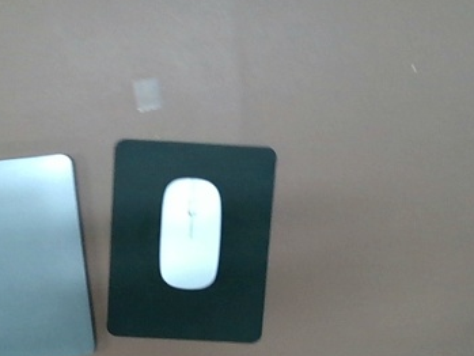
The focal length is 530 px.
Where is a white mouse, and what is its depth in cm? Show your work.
Pixel: (190, 237)
Endpoints: (188, 288), (192, 178)
Size in the image = √((192 − 188)² + (288 − 178)²) = 110 px
Actual size ≈ 11.5 cm
Distance = focal length × actual size ÷ size in the image = 530 × 11.5 ÷ 110 = 55.4 cm
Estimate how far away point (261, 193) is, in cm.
53.8
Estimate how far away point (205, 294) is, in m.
0.552
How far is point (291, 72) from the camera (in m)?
0.523
